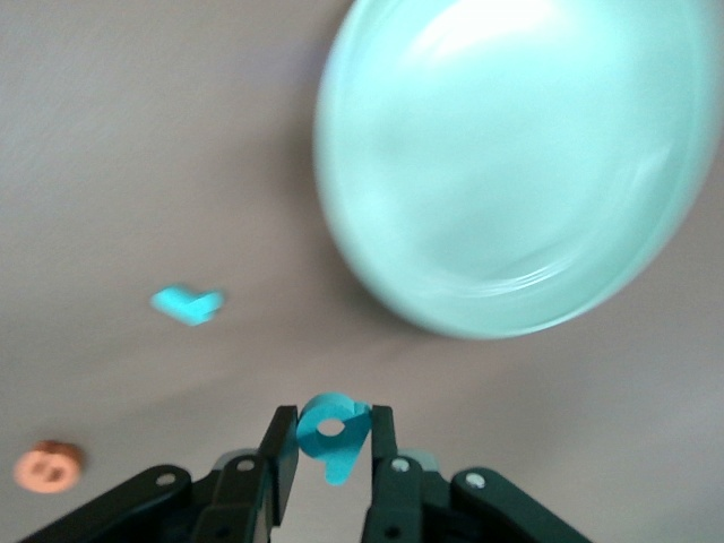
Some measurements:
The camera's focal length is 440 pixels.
the pale green plate located at (509, 170) distance to camera ... 22.7 cm.
true distance the surface at (253, 63) to the pale green plate located at (509, 170) ... 13.4 cm.
the surface at (321, 294) depth value ... 23.0 cm.
estimated depth of the surface at (703, 387) ... 31.9 cm.
